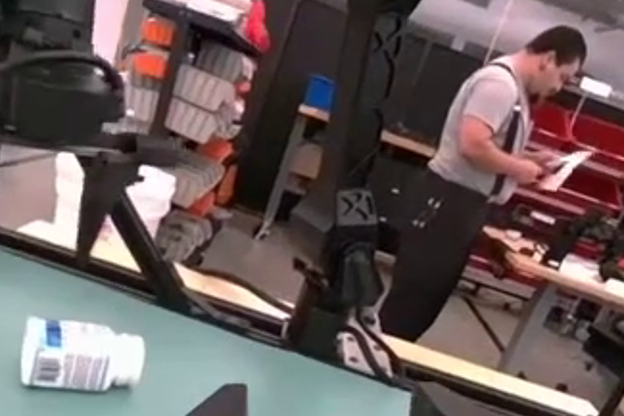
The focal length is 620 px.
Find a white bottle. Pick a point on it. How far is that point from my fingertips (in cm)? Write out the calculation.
Where the fingertips would meet: at (327, 407), depth ≈ 10.9 cm
White bottle: at (79, 357), depth ≈ 44.9 cm
Ahead = object depth - fingertip depth = 44.9 - 10.9 = 34.0 cm
Right of the fingertips ≈ -14.6 cm
Down from the fingertips ≈ 2.2 cm
Distance = sqrt(ahead^2 + right^2 + down^2) = sqrt(34.0^2 + (-14.6)^2 + 2.2^2) = 37.1 cm
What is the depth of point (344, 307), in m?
0.609
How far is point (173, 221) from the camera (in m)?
2.938
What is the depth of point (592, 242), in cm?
239.6
